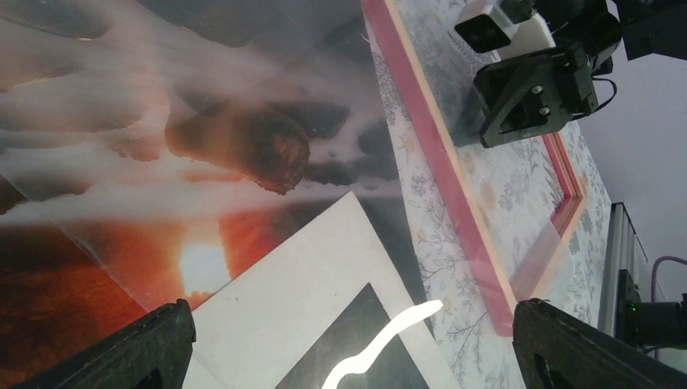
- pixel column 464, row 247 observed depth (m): 0.291
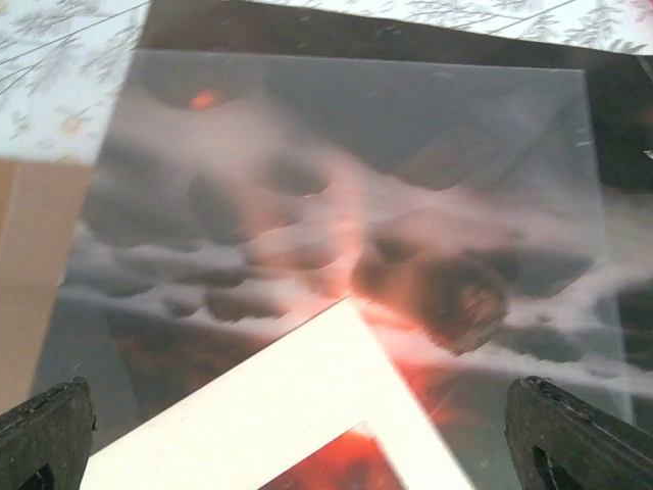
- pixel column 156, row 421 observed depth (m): 0.194
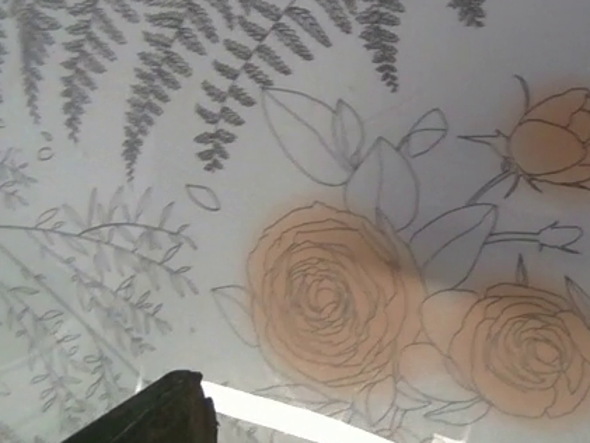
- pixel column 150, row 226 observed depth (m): 0.146
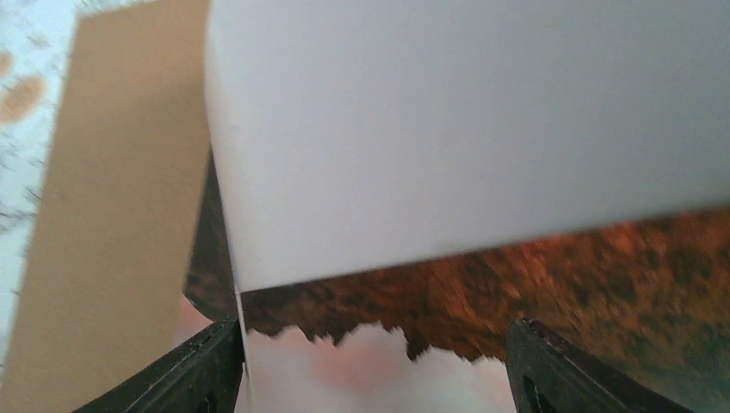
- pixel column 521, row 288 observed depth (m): 0.132
